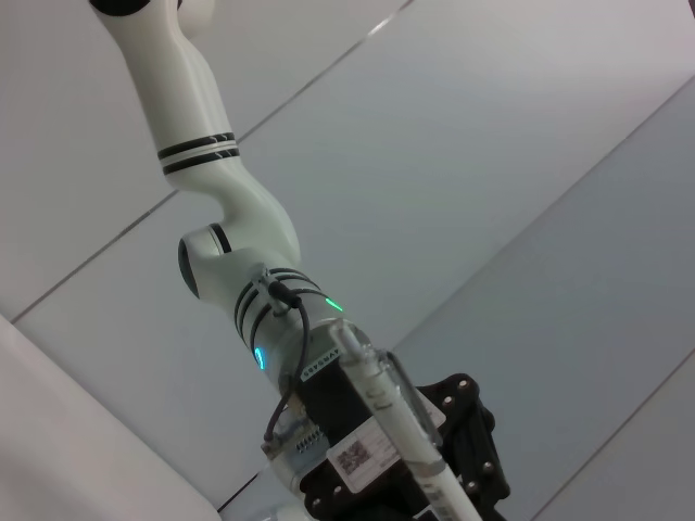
The estimated depth of the surface at (480,169) from the camera is 102.3 centimeters.
The surface at (27,392) sits 68.8 centimeters from the camera.
As the crow flies, the surface at (149,208) to the surface at (480,169) is 49.7 centimeters.
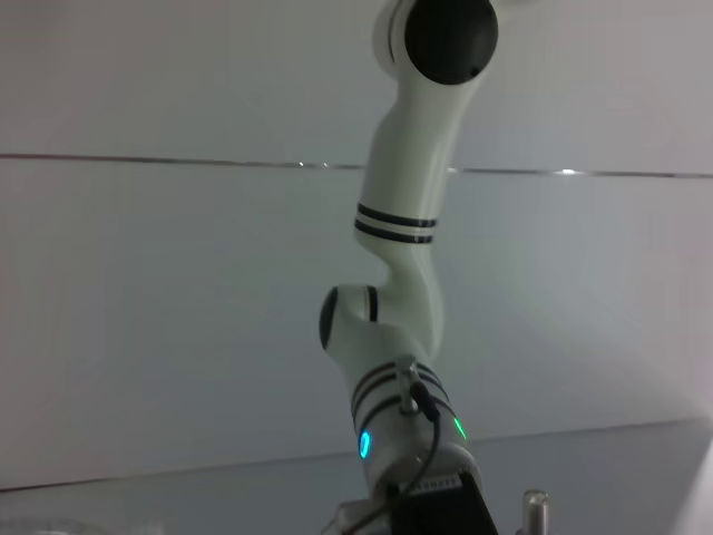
The estimated depth of the surface at (290,439) from the camera is 92.9 centimeters.
The surface at (504,313) sits 96.3 centimeters from the camera.
As the crow flies, the surface at (174,369) to the surface at (187,288) is 10.9 centimeters.
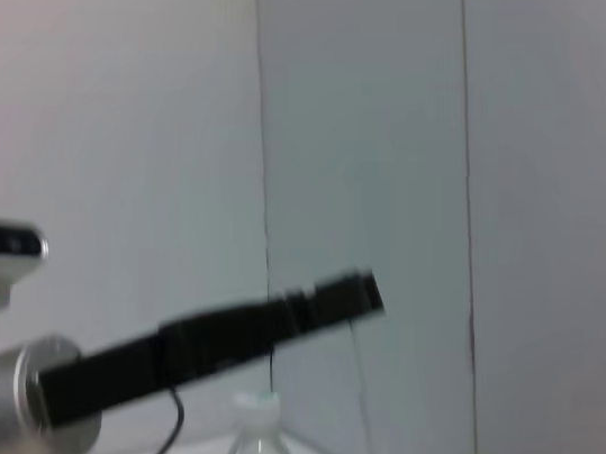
The estimated depth of the surface at (291,245) from the camera is 90.8 centimeters.
The surface at (388,107) sits 71.8 centimeters from the camera.
As the crow flies, the surface at (244,173) to the surface at (291,245) is 12.8 centimeters.
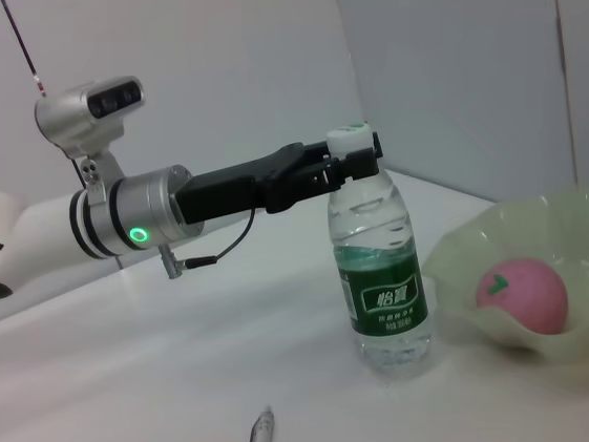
The estimated depth of the surface at (288,27) from the camera is 87.2 centimeters.
The surface at (112,427) sits 53.0 centimeters from the camera.
As the crow flies, the surface at (232,195) to the surface at (124,202) is 8.4 centimeters.
